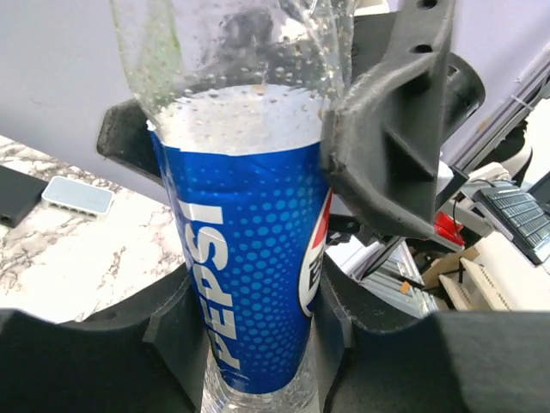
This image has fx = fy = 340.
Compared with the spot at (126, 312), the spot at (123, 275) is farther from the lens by 470 mm.
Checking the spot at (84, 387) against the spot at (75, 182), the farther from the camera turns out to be the spot at (75, 182).
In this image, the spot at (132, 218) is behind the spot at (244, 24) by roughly 586 mm.
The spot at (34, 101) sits 637 mm from the camera.
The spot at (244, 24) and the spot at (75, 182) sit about 661 mm from each other.
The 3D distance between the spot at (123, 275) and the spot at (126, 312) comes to 525 mm.
